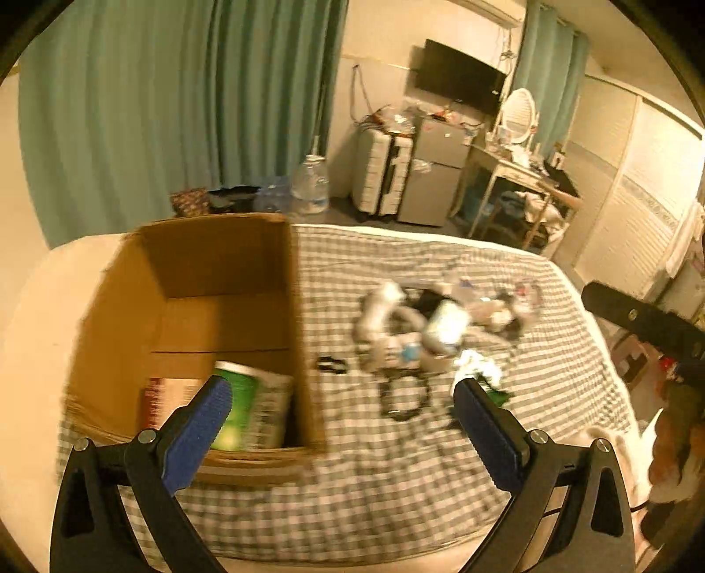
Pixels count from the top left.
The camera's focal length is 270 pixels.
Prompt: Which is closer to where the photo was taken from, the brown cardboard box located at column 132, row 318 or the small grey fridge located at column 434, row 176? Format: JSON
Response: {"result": "brown cardboard box"}

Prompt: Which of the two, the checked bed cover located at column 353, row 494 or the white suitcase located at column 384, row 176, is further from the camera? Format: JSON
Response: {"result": "white suitcase"}

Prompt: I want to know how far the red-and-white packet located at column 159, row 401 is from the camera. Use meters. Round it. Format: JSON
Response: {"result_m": 0.25}

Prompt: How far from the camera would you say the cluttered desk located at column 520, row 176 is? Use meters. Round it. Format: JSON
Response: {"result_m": 1.49}

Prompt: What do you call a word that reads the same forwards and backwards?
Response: It is called a palindrome, like "level".

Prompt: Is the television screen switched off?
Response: Yes, the screen on the wall is dark.

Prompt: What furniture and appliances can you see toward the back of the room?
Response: There is a wall-mounted TV, a small fridge, a dressing table with an oval mirror, a chair and part of an air conditioner.

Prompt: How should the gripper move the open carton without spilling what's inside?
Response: Grip one of its side walls gently and slide it slowly along the bed, keeping it upright.

